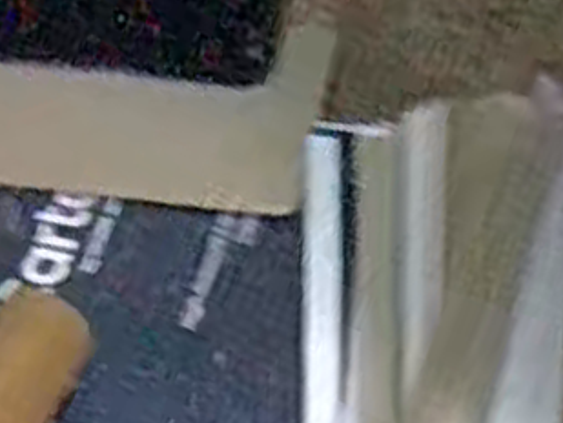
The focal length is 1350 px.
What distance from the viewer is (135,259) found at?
0.556 metres

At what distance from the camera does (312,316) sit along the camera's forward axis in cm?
53.5

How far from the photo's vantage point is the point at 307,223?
1.872 feet

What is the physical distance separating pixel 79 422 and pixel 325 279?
0.386 ft

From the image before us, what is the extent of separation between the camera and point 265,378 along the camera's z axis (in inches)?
20.37

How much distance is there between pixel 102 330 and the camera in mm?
527

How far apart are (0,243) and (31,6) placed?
16.8 centimetres

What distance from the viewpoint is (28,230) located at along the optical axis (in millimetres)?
566

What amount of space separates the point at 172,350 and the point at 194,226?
0.221 feet

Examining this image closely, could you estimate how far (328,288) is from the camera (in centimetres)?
54.5

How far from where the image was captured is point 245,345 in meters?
0.528

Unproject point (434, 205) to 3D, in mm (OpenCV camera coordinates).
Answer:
(62, -2, 564)

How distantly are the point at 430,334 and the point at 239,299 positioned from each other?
79 mm

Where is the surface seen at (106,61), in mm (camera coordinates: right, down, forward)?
(-89, -76, 688)

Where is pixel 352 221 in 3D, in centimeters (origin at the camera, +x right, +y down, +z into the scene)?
(2.9, 0.4, 56.7)

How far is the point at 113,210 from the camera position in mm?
577
